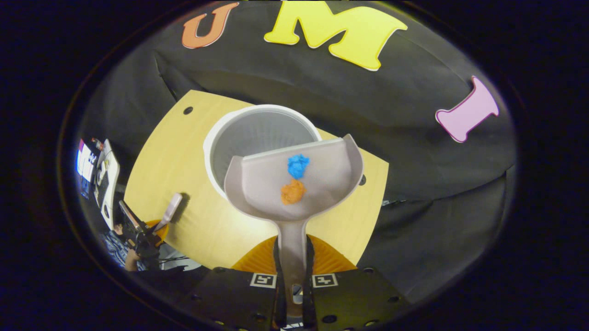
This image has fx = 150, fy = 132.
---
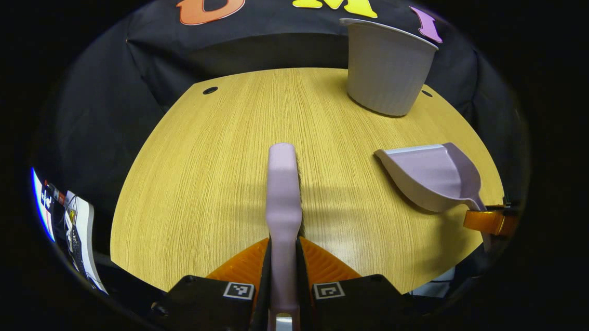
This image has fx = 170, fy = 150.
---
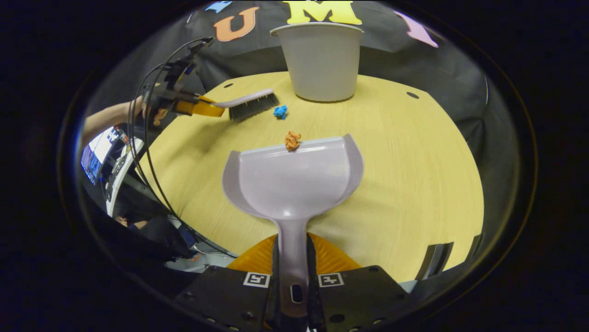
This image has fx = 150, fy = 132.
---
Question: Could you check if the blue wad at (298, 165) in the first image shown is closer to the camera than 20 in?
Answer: yes

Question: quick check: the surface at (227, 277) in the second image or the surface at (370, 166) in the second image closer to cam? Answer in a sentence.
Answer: Of the two, the surface at (227, 277) in the second image and the surface at (370, 166) in the second image, the one nearest the camera is the surface at (227, 277) in the second image.

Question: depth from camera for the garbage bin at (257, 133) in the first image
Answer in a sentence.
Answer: By my estimate, the garbage bin at (257, 133) in the first image is 13.5 in from the camera.

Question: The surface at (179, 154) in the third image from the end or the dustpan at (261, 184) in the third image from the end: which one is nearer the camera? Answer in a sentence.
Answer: The surface at (179, 154) in the third image from the end and the dustpan at (261, 184) in the third image from the end differ in depth, and the closer of them is the dustpan at (261, 184) in the third image from the end.

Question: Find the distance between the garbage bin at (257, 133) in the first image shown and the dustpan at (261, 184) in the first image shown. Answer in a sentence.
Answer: As the crow flies, the garbage bin at (257, 133) in the first image shown to the dustpan at (261, 184) in the first image shown is 7.2 in.

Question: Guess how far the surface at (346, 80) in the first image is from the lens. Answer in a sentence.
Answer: The surface at (346, 80) in the first image has a depth from the camera of 13.4 in.

